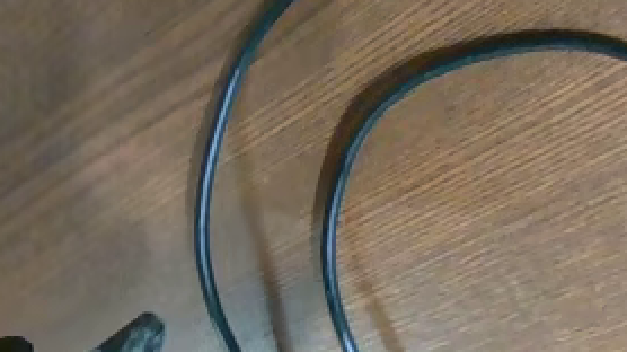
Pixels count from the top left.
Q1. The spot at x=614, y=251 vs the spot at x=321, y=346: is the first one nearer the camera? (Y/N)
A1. Y

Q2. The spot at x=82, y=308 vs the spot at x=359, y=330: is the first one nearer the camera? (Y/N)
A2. N

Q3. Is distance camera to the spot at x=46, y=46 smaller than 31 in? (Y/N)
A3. Y

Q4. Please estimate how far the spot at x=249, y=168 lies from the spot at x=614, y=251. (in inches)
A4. Looks like 5.7 in.

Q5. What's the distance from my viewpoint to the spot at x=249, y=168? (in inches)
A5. Around 11.9 in.

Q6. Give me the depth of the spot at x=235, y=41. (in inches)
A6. It's 11.2 in away.

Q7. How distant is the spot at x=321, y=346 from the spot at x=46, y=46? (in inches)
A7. roughly 6.8 in

